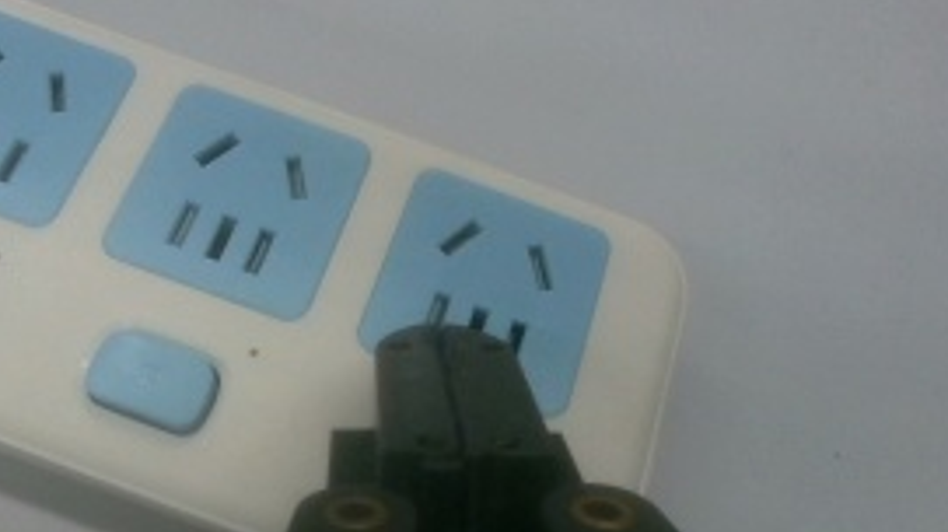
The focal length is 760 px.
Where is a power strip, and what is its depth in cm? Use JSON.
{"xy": [22, 225], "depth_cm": 11.6}
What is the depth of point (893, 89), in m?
0.177
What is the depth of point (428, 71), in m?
0.167
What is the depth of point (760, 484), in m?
0.144
